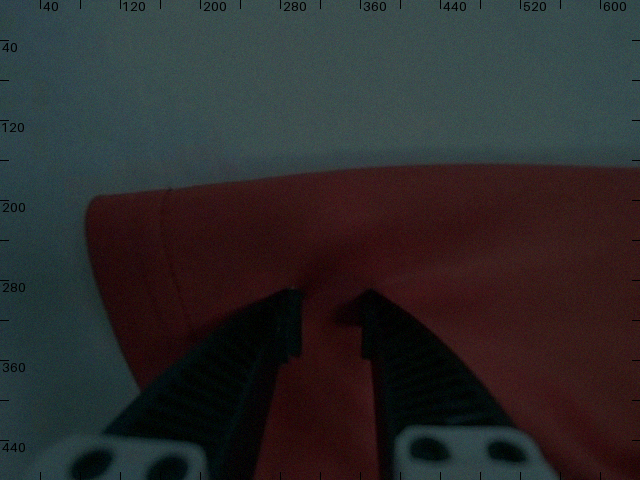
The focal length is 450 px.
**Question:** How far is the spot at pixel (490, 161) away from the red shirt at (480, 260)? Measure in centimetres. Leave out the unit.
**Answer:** 3.3

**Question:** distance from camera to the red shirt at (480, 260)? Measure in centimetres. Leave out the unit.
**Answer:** 15.1

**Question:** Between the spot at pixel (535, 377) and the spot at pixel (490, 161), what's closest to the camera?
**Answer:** spot at pixel (490, 161)

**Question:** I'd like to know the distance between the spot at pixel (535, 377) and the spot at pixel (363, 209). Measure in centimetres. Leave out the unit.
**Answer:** 9.3

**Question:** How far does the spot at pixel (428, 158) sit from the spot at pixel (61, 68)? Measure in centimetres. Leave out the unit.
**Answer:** 10.4

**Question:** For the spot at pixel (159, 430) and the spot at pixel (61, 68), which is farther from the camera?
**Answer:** spot at pixel (61, 68)

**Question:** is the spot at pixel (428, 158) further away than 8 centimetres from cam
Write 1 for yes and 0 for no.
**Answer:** 1

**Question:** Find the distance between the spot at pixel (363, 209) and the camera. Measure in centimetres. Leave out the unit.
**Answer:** 13.7

